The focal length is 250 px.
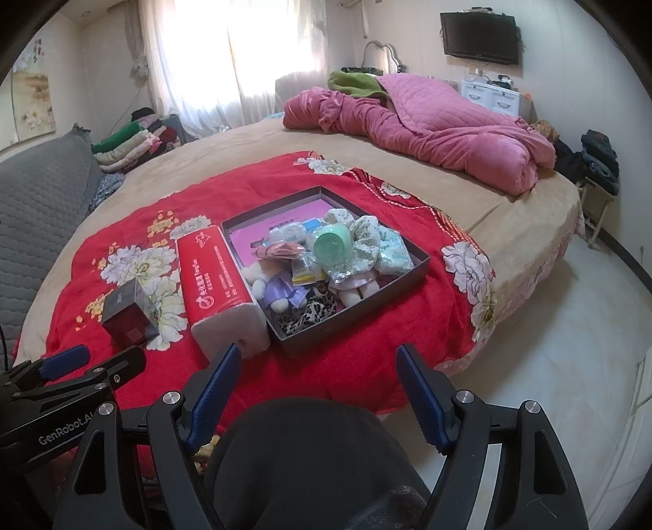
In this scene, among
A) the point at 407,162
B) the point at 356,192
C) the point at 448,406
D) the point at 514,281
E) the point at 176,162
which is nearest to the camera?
the point at 448,406

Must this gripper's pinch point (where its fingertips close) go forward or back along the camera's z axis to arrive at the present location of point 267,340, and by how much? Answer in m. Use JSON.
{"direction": "forward", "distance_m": 0.152}

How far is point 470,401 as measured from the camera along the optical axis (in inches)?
2.71

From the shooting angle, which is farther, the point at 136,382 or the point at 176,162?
the point at 176,162

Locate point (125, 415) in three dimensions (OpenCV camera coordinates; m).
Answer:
(-0.071, 0.050, 0.061)

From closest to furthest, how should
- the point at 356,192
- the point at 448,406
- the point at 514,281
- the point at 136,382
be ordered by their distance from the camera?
1. the point at 448,406
2. the point at 136,382
3. the point at 514,281
4. the point at 356,192

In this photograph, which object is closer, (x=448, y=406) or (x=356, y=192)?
(x=448, y=406)

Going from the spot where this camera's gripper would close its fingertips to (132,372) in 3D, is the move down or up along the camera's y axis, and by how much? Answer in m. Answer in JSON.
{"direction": "down", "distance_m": 0.022}

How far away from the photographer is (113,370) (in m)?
0.10

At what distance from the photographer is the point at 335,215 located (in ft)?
1.13

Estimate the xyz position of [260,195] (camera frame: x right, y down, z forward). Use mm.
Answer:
(-148, -206, 584)

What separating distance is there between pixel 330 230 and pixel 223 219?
342 mm

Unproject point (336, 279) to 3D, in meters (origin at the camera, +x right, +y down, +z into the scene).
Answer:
(0.018, 0.000, 0.291)

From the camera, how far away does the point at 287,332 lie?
0.28 metres

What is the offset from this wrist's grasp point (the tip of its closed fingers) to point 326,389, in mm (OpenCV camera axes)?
(5, 88, 137)

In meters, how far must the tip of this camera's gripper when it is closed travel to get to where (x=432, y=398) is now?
0.07

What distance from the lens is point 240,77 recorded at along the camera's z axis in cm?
198.7

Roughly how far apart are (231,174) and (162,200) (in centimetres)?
23.7

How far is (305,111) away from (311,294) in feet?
3.56

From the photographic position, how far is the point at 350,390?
0.878ft

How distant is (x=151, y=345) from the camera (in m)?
0.30

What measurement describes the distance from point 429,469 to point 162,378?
0.70 metres

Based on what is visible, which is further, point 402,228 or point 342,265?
point 402,228

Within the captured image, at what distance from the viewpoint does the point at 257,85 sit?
7.054 ft

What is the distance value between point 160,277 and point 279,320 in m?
0.28

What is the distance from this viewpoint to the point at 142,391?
0.802 feet

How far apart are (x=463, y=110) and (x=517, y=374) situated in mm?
926
